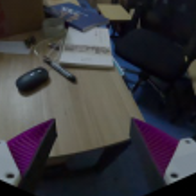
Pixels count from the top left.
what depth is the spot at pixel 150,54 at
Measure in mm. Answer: 1001
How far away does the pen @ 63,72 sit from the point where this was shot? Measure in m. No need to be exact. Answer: 0.45
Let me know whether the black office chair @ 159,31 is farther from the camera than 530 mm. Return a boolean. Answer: True
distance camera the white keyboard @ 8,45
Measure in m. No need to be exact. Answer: 0.52
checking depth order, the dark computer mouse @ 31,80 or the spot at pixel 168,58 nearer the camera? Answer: dark computer mouse @ 31,80
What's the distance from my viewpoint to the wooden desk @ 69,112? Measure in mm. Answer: 394
